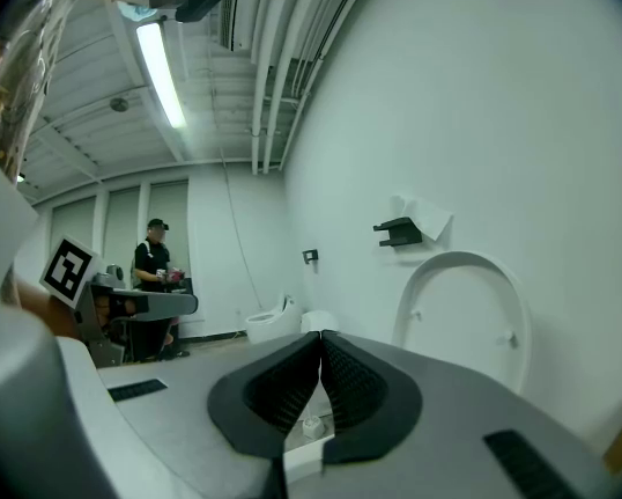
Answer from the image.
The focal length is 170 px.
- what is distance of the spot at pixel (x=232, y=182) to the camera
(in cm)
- 267.1 centimetres or so.
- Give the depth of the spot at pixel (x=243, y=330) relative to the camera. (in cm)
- 248.9 centimetres.
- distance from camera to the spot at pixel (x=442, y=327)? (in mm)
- It's roughly 351 millimetres from the lens.
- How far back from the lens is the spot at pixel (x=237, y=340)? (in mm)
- Approximately 2390 millimetres.
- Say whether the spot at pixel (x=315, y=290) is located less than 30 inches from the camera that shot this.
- No.
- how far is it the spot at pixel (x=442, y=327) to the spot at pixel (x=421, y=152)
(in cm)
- ~58.5 centimetres
